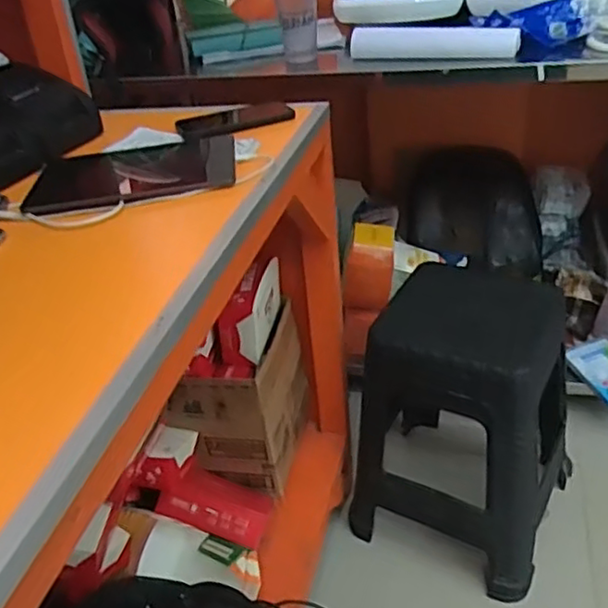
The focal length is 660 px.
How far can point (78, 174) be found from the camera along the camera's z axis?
40.64 inches

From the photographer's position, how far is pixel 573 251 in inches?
67.55

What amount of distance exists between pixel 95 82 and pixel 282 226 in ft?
1.789

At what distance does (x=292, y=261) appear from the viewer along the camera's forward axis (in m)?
1.169

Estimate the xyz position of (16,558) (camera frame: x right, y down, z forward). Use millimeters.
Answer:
(-165, 146, 377)

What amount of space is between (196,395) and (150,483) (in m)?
0.152

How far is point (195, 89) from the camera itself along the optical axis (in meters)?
1.573

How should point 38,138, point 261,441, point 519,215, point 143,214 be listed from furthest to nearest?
point 519,215, point 261,441, point 38,138, point 143,214

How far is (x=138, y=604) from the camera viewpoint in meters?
0.860

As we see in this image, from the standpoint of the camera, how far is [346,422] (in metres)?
1.301

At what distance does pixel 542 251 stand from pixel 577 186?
0.248 m

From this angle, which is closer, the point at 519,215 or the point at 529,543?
the point at 529,543

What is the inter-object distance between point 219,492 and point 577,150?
141.6 cm

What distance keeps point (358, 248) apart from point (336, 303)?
0.904ft

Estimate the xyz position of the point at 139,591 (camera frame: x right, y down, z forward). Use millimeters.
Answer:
(-218, 382, 874)

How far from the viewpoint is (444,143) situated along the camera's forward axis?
6.002ft

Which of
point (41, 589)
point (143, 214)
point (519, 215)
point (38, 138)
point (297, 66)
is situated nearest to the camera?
point (41, 589)

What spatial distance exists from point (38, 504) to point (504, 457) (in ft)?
2.707

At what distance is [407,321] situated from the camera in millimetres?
1160

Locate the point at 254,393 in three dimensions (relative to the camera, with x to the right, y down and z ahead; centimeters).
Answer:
(-7.7, 13.9, 102.8)

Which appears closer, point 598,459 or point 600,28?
point 600,28

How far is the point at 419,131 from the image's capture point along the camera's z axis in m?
1.952

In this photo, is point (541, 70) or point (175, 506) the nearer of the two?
point (175, 506)
